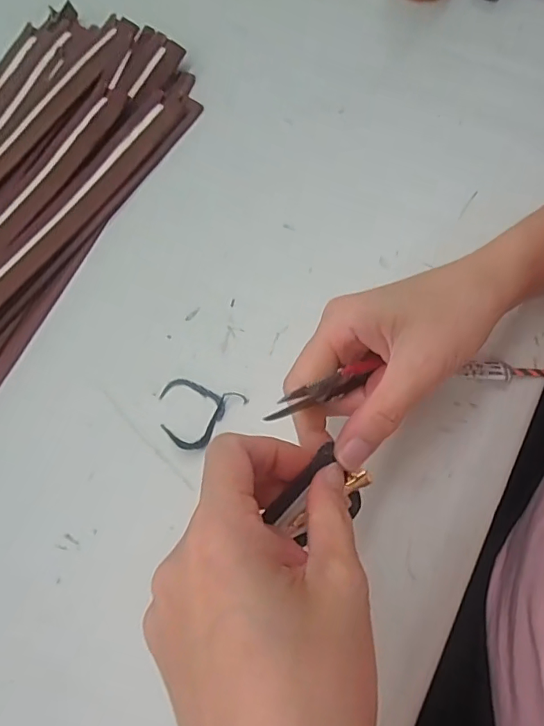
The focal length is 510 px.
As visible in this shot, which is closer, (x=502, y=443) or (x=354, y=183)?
(x=502, y=443)

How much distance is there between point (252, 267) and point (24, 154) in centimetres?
21.0

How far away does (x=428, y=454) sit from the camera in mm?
306

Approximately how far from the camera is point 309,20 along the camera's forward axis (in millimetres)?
448

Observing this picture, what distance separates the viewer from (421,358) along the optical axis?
0.761 feet

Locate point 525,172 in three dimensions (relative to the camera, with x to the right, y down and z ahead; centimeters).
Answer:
(19.6, -14.8, 36.2)

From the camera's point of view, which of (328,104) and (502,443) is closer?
(502,443)

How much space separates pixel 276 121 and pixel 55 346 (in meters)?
0.246

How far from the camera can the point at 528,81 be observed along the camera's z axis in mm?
392

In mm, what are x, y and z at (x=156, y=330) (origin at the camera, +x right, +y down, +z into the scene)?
(-77, -24, 366)

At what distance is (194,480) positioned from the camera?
325 mm

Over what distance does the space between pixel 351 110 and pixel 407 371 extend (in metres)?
0.276

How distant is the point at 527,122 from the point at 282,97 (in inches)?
8.11

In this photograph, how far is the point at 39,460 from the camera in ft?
1.133

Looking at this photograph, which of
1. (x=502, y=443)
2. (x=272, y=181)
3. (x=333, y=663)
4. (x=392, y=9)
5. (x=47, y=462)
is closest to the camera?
(x=333, y=663)

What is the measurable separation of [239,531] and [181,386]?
0.597 feet

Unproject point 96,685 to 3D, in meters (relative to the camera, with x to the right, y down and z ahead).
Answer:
(-0.089, 0.168, 0.299)

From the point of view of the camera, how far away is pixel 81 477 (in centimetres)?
33.9

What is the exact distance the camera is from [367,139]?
39.1cm

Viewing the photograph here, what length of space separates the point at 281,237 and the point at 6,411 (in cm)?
21.6

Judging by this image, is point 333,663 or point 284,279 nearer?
point 333,663

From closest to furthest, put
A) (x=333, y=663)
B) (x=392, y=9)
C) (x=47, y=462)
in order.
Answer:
(x=333, y=663)
(x=47, y=462)
(x=392, y=9)

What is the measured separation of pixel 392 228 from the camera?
1.182ft
